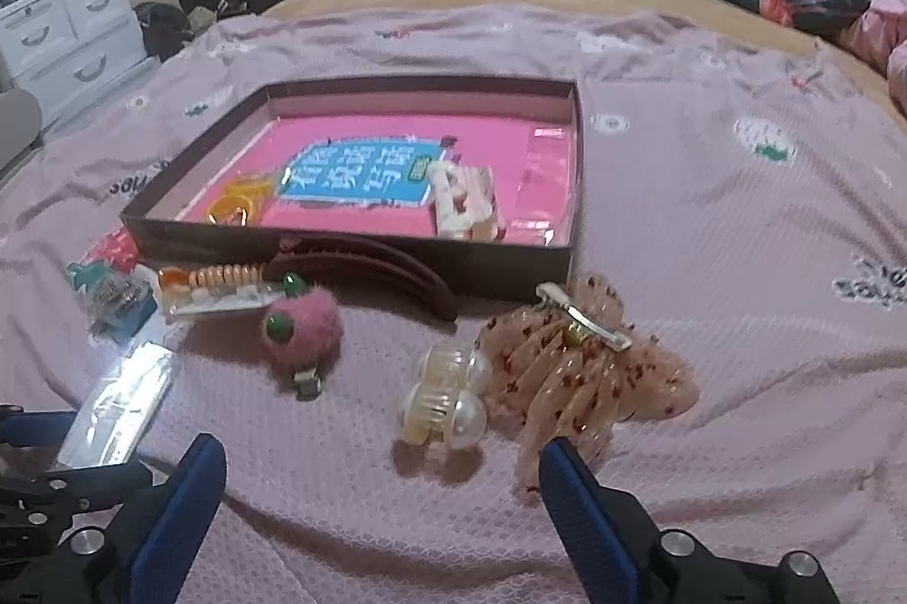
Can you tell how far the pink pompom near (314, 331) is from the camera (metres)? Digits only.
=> 0.220
